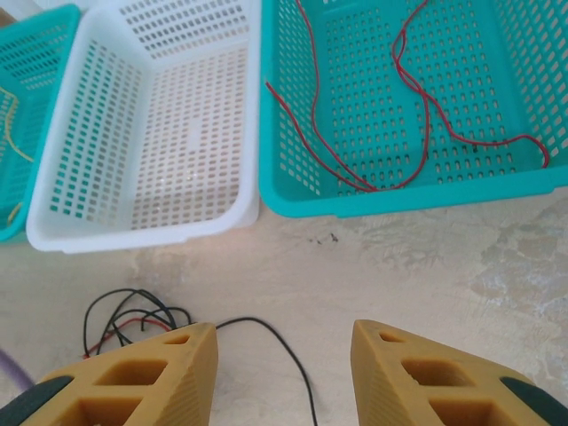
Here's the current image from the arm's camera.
With the white basket at pixel [151, 157] as the goal, is the required motion of the teal basket at pixel [490, 57] to the left or to the right in the image?
left

Answer down or up: on screen, which way is the teal basket at pixel [490, 57] from the white basket at pixel [151, 157]?
up

i'm wondering: would 230 millimeters forward leave the fingertips short of the teal basket at pixel [490, 57]? True or false?
true

